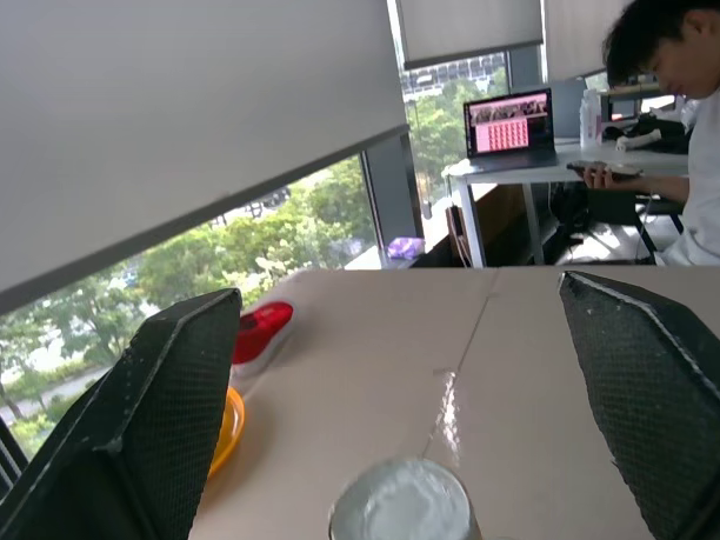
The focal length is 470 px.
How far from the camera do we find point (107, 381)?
6.5cm

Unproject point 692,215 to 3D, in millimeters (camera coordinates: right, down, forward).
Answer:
(800, -131, 1103)

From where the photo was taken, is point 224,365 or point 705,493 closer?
point 705,493

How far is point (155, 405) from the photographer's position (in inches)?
2.53

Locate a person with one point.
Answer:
[713, 155]

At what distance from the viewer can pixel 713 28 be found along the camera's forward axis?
2.759 feet

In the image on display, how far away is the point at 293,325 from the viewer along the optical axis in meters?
0.680

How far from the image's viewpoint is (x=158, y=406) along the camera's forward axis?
0.212ft

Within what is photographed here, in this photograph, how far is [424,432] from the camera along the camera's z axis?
431 millimetres

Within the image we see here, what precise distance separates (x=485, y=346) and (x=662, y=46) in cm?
74.7

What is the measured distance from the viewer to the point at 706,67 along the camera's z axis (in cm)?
87.2

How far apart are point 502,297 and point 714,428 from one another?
1.910ft

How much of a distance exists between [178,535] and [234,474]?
1.305 feet

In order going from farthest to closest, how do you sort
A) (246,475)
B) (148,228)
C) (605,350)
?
(148,228), (246,475), (605,350)

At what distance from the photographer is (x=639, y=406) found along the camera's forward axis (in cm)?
7.3

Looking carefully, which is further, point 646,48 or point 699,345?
point 646,48

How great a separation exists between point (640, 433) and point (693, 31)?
1068mm

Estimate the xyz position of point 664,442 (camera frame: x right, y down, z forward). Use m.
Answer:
(0.045, 0.026, 0.067)
